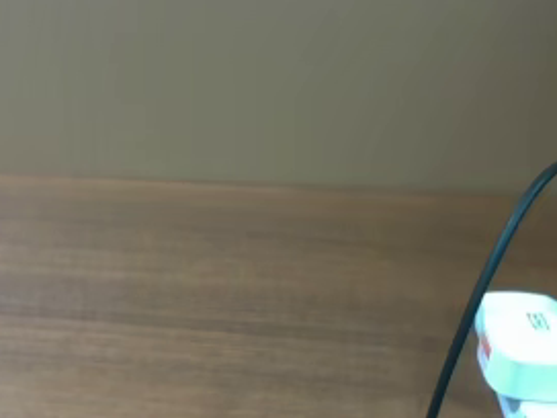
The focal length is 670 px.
<question>How much distance separates the camera from the socket at <547, 355>? No need to be exact. Answer in a sentence.</question>
<answer>The camera is 33 cm from the socket at <547, 355>.</answer>
<question>At what distance from the camera does the spot at <351, 66> appear? No need to be exact. Answer in a sentence.</question>
<answer>It's roughly 59 cm from the lens.</answer>
<question>How much more distant than the spot at <72, 263> is the spot at <146, 205>? No need to be exact. Answer in a sentence.</question>
<answer>That's about 9 cm.</answer>
<question>How much distance separates the camera from the spot at <472, 207>? No need to be exact. Tell me briefly.</question>
<answer>Approximately 61 cm.</answer>
<question>Identify whichever of the spot at <228, 308> and the spot at <345, 95> lies farther from the camera. Answer in a sentence.</question>
<answer>That's the spot at <345, 95>.</answer>
<question>I'd like the distance from the camera to the spot at <1, 339>. No need to be exact. Tell me briefly.</question>
<answer>Maybe 41 cm.</answer>
<question>What's the distance between the socket at <547, 355> and the spot at <345, 95>? No need to be exact. Tell me briefly.</question>
<answer>About 33 cm.</answer>
